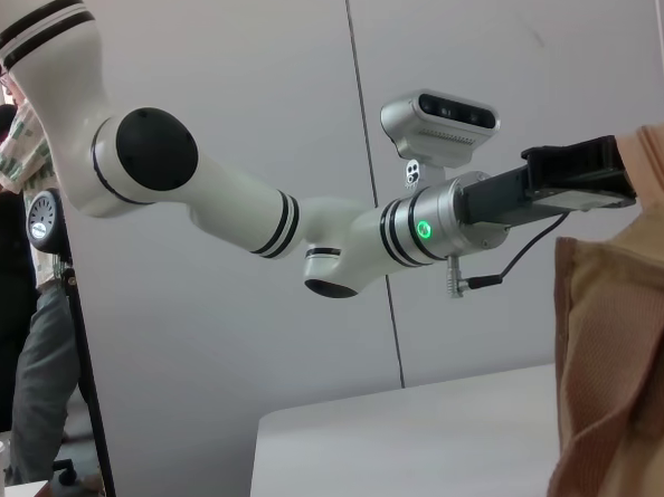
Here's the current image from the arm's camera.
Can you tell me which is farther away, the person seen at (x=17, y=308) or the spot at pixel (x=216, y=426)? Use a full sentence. In this photo, of the person seen at (x=17, y=308) and the spot at pixel (x=216, y=426), the more distant one is the person seen at (x=17, y=308).
